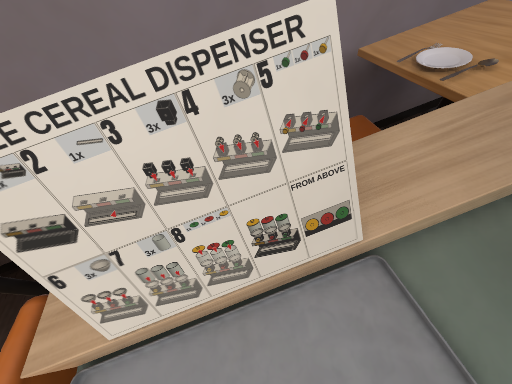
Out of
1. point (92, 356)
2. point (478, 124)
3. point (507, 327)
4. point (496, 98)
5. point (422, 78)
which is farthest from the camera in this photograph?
point (422, 78)

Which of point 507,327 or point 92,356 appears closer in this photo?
point 507,327

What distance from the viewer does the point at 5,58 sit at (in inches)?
25.96

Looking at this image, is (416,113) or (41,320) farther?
(416,113)

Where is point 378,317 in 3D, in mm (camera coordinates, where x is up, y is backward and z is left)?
(-206, -299, -201)

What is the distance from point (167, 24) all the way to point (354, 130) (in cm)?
95.8

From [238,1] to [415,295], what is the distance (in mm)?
1084

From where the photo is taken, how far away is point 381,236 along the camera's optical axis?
29.2 cm

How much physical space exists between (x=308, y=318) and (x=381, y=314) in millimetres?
118

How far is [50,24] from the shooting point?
0.633 m

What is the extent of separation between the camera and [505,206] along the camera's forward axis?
35.7cm

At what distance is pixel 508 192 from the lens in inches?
13.42

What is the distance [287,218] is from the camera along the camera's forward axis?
0.248 metres

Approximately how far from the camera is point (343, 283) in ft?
1.099

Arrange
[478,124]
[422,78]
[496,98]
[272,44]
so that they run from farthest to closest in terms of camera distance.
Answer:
[422,78]
[496,98]
[478,124]
[272,44]

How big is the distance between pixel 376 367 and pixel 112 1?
3.949ft

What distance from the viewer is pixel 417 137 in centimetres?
38.2

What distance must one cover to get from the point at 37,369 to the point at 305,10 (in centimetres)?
59.2

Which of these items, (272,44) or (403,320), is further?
(403,320)

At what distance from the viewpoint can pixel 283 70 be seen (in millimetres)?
182

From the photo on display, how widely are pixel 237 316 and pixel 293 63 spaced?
1.310 ft

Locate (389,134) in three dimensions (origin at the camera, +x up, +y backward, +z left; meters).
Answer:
(0.127, -0.401, -0.294)

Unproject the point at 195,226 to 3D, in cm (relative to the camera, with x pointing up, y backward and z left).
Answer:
(-4.4, -23.0, 7.6)
